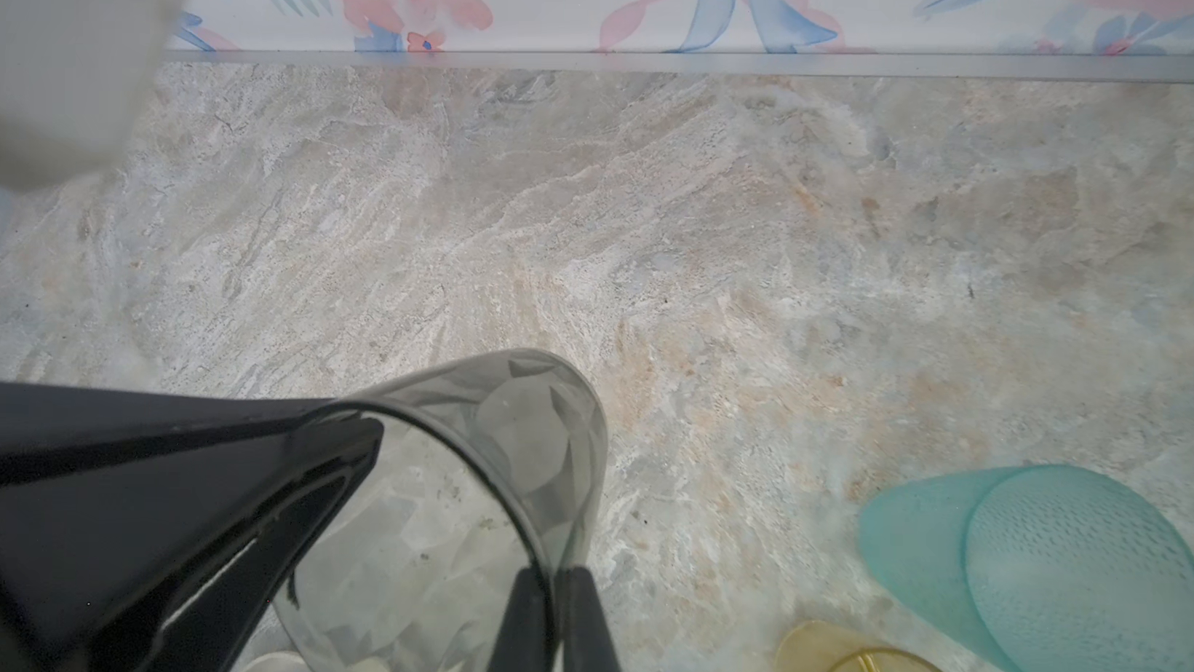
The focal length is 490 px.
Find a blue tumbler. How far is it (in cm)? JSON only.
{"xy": [1041, 565], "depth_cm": 18.5}
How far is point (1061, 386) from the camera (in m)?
0.306
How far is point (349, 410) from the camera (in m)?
0.114
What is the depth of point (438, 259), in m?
0.386
